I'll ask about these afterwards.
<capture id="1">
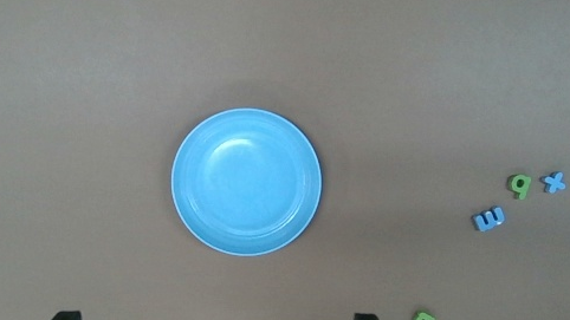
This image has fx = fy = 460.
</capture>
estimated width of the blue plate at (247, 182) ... 8 inches.
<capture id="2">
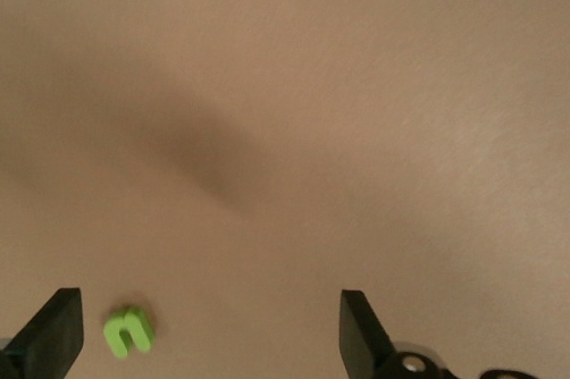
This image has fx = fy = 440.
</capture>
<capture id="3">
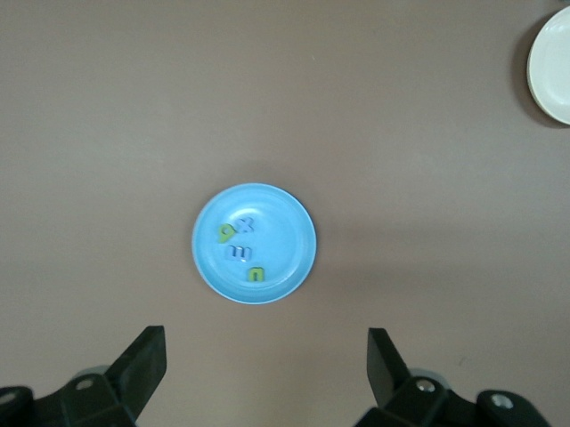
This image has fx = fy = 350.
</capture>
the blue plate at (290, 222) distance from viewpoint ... 23 inches.
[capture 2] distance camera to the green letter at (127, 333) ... 10 inches.
